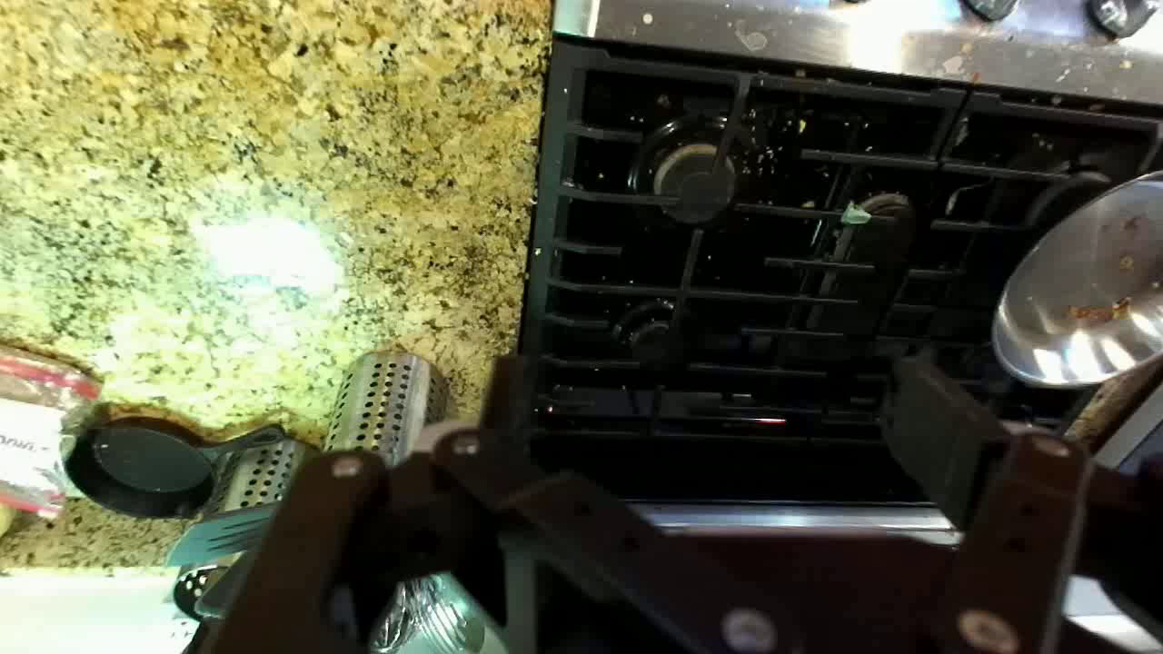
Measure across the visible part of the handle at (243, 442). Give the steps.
Real size ≈ 9.7 cm
Endpoints: (203, 453), (284, 431)
Apparent size = √((284 − 203)² + (453 − 431)²) = 84 px
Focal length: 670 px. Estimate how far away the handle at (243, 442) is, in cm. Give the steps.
Depth = focal length × real size / apparent size = 670 × 9.7 / 84 = 77.4 cm
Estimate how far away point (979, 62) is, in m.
0.60
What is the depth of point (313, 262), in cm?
67.3
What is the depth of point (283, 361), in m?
0.74
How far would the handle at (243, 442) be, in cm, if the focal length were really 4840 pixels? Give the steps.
Depth = focal length × real size / apparent size = 4840 × 9.7 / 84 = 558.9 cm
